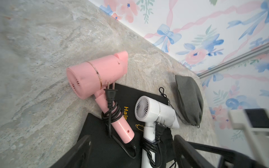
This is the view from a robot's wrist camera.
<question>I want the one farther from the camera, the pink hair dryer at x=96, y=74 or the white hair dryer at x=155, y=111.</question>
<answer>white hair dryer</answer>
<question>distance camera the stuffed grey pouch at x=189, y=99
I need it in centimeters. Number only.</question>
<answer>41.6</answer>
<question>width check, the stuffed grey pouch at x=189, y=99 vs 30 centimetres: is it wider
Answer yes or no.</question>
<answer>No.</answer>
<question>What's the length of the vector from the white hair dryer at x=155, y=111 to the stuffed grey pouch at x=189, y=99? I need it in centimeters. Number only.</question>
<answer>25.4</answer>
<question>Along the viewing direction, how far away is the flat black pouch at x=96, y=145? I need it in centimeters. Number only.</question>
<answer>19.9</answer>
